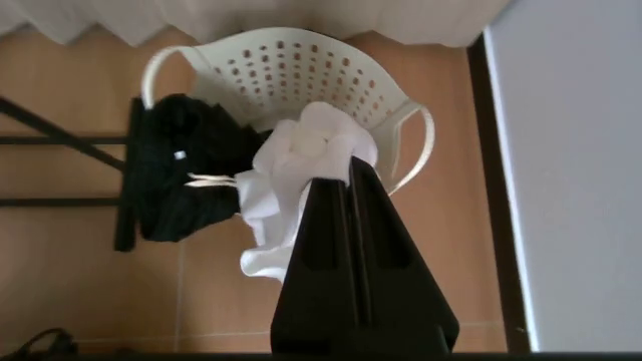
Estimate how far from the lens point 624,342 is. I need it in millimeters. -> Point 624,342 sits about 555 mm away.
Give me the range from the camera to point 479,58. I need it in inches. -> That's 37.3 in.
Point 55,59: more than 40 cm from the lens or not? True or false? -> true
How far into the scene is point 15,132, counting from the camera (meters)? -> About 0.849 m.
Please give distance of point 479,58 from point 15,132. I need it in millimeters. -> approx 1301 mm
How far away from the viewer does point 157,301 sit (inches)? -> Close to 31.0 in.
